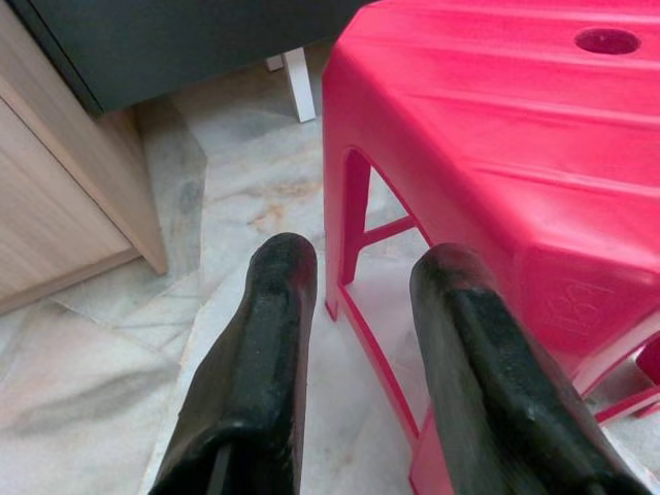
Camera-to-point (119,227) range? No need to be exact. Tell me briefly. The camera is 62 centimetres from point (119,227).
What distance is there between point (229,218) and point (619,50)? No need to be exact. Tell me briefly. roughly 68 centimetres
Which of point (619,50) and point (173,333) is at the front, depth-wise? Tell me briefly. It looks like point (619,50) is nearer.
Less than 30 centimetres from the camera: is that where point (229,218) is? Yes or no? No
